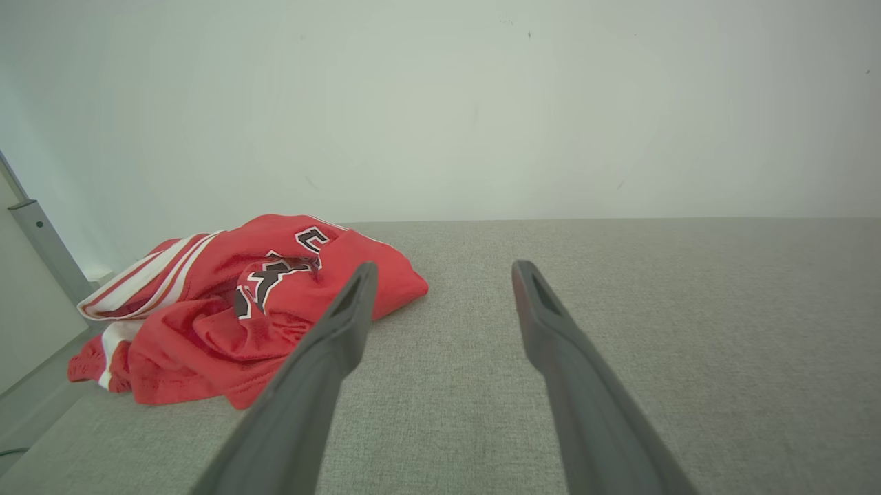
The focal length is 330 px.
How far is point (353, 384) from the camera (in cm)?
24.1
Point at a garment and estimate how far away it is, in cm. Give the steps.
Pixel: (228, 309)
Edges: (104, 388), (353, 231)
Span in the image = √((353 − 104)² + (388 − 231)²) = 294 px
Actual span ≈ 23.4 cm
Distance from the camera = focal length × actual span ÷ span in the image = 330 × 23.4 ÷ 294 = 26.3 cm
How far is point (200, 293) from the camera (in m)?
0.284
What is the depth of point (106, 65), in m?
0.574
